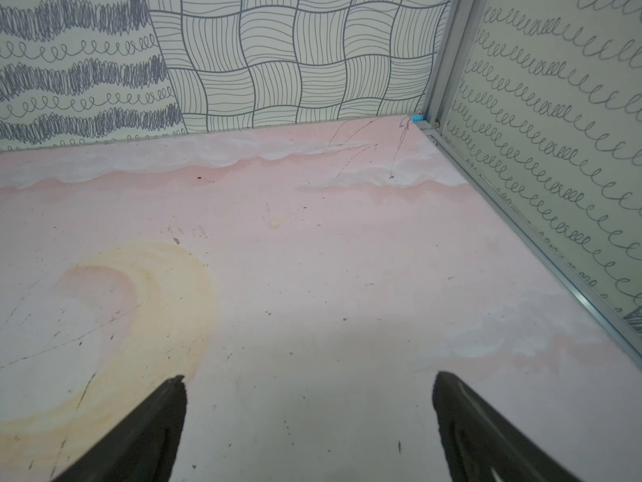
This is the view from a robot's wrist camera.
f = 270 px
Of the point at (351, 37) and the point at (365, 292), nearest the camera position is the point at (365, 292).
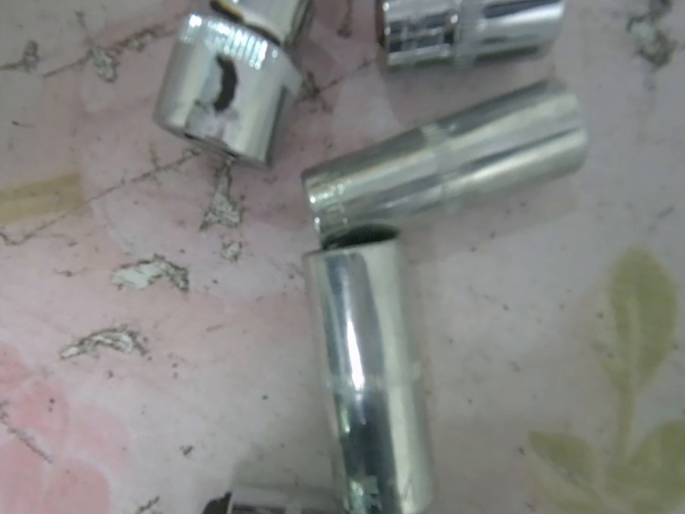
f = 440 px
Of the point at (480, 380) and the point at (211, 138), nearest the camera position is the point at (211, 138).
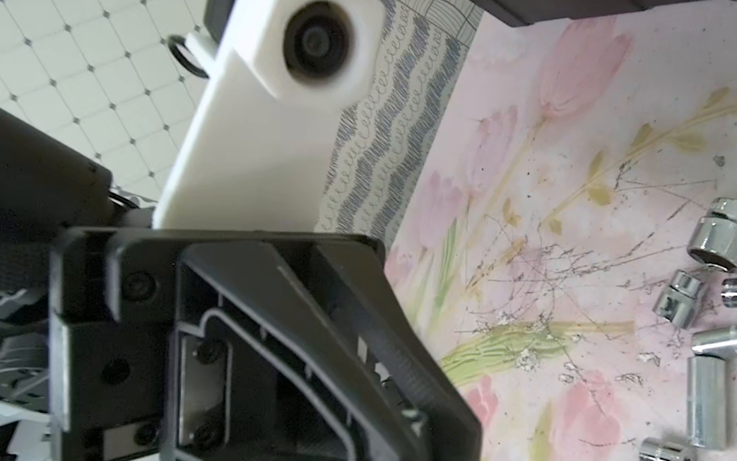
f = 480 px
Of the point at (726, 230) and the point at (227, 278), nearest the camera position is the point at (227, 278).
